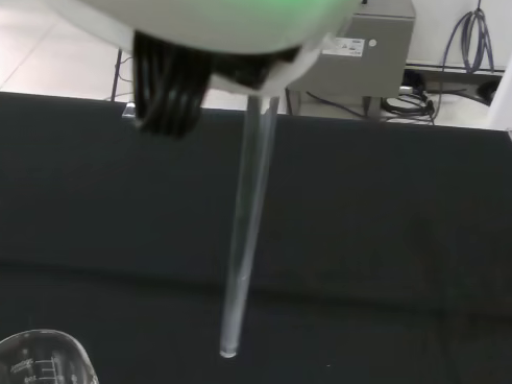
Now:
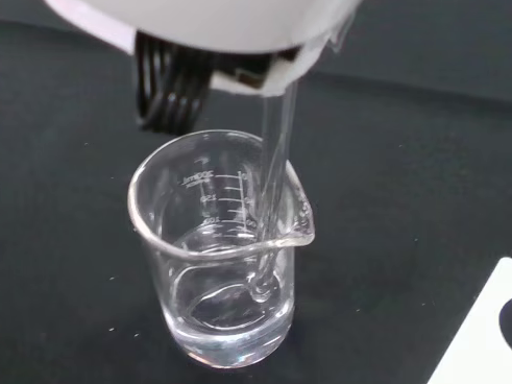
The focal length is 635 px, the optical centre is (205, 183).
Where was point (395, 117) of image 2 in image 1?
[169, 302]
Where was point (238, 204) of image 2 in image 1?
[52, 380]
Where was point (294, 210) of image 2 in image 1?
[87, 381]
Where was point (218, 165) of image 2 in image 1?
[36, 354]
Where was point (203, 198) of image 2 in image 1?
[26, 379]
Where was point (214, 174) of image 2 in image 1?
[33, 361]
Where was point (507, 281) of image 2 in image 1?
out of view
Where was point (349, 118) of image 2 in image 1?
[137, 305]
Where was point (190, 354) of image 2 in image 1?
out of view
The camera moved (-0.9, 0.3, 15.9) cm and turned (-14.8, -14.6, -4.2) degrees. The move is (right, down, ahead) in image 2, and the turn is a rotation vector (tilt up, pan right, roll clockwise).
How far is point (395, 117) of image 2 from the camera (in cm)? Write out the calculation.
Match in image 1: (169, 302)
Lens distortion: small
With the camera's turn undone = (169, 302) rotated by (14.8, 14.6, 4.2) degrees = (330, 139)
Shift in x = 330 - 395 = -65 px
Pixels from centre = 330 - 205 = 125 px
Depth = (focal length * move right - pixels from centre * move ahead) / shift = (635 * (-0.9) - 125 * 15.9) / (-65) = (-571.5 - 1987.5) / (-65) = -2559 / (-65) = 39.4 cm
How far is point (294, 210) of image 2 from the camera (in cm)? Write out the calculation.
Match in image 1: (87, 381)
Lens distortion: small
With the camera's turn undone = (87, 381) rotated by (14.8, 14.6, 4.2) degrees = (245, 206)
Shift in x = 245 - 294 = -49 px
Pixels from centre = 245 - 205 = 40 px
Depth = (focal length * move right - pixels from centre * move ahead) / shift = (635 * (-0.9) - 40 * 15.9) / (-49) = (-571.5 - 636) / (-49) = -1207.5 / (-49) = 24.6 cm
